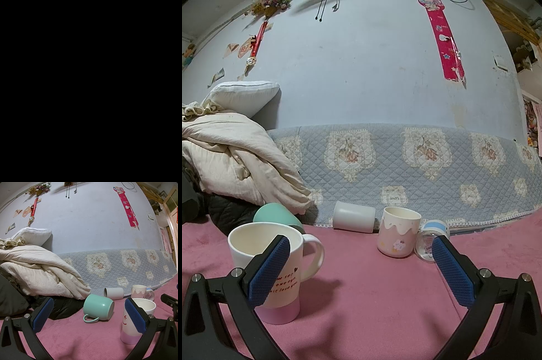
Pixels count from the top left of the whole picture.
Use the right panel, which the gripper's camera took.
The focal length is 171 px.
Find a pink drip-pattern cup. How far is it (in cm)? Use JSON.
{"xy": [399, 231], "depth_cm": 31.6}
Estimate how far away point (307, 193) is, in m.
0.526
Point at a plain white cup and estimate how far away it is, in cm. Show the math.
Position in the image: (355, 217)
Endpoints: (333, 214), (376, 220)
Apparent size = sqrt((376 - 333)**2 + (220 - 214)**2) = 43 px
Actual size ~ 11.4 cm
Depth = focal length * actual size / apparent size = 171 * 11.4 / 43 = 45.3 cm
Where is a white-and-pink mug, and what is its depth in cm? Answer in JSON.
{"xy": [290, 268], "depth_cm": 12.9}
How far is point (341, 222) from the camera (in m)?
0.441
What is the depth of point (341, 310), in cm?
17.8
